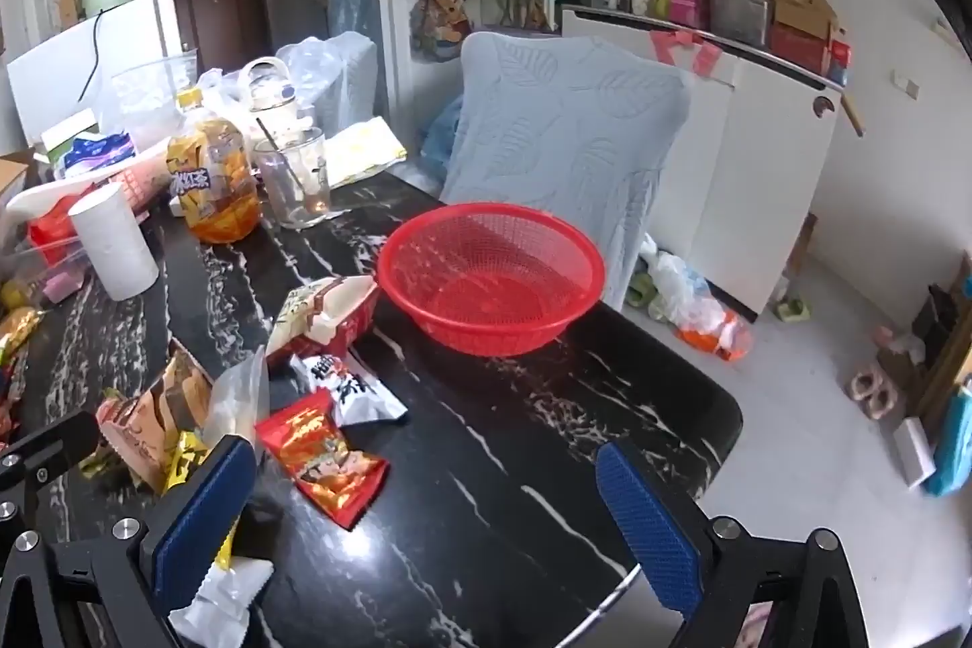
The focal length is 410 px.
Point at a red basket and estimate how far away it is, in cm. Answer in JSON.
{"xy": [493, 279], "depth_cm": 39.0}
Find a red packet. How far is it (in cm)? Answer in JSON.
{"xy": [335, 476], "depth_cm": 23.4}
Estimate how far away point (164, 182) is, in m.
0.585
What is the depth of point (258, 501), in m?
0.238
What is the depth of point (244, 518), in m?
0.228
